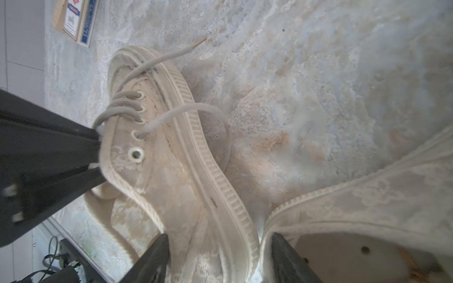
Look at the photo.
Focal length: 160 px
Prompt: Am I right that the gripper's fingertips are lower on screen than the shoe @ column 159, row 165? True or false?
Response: true

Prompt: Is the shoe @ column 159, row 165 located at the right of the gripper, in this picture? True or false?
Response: false

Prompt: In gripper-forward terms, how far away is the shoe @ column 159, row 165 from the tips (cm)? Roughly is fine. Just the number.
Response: 3

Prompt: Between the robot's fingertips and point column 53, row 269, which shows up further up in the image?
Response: the robot's fingertips

